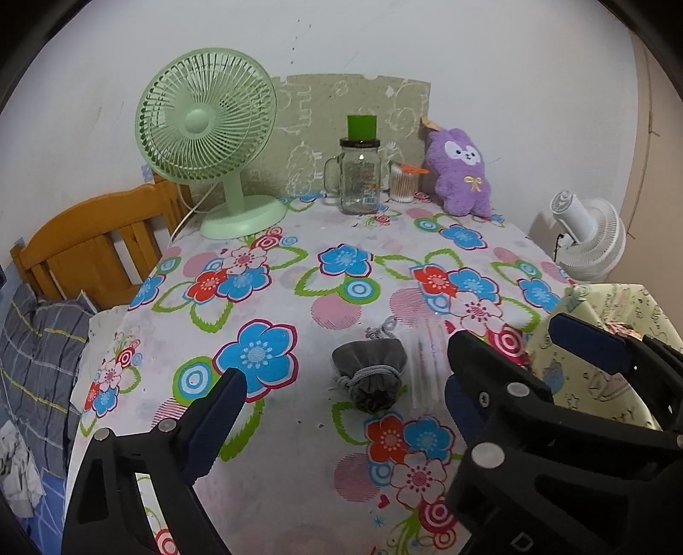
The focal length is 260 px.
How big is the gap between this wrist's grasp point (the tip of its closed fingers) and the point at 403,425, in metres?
0.09

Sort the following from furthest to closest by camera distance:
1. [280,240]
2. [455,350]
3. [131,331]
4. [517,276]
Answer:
1. [280,240]
2. [517,276]
3. [131,331]
4. [455,350]

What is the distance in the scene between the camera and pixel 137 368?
0.21 meters

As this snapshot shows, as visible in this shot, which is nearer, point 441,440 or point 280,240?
point 441,440

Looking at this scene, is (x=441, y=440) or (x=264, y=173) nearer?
(x=441, y=440)

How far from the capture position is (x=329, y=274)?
0.33m

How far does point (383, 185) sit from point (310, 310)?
1.300ft

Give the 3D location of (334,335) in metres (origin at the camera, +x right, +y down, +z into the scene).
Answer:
(-0.010, 0.036, 0.253)

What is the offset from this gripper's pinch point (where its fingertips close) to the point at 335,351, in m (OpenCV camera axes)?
(-0.007, 0.008, 0.079)

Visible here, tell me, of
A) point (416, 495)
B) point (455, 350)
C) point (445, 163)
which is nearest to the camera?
point (455, 350)

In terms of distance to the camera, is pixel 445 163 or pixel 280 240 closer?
pixel 280 240

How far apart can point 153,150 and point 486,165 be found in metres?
0.73

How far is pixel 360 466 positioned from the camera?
0.522ft

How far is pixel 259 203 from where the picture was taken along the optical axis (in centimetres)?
47.3

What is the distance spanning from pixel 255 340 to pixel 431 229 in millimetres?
339

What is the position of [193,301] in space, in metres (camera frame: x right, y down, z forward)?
(-0.189, 0.003, 0.292)

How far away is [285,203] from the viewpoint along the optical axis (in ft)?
1.71

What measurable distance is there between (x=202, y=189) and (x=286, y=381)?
0.52 metres

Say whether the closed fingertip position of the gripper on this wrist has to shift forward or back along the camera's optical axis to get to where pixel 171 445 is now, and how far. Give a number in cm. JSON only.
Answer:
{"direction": "back", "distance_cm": 7.2}

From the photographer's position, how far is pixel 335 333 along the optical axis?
0.840ft

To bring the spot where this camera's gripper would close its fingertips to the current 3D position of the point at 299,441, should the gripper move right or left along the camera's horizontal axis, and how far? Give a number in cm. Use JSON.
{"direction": "left", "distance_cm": 3.3}

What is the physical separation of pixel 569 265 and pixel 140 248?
120.8cm

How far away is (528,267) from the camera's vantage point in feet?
1.14

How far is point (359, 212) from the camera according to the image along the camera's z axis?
1.522 feet

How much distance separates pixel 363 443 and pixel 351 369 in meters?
0.06

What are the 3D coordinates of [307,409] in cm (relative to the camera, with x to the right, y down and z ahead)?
(-2.9, 8.8, 19.5)

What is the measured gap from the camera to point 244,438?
0.17 m
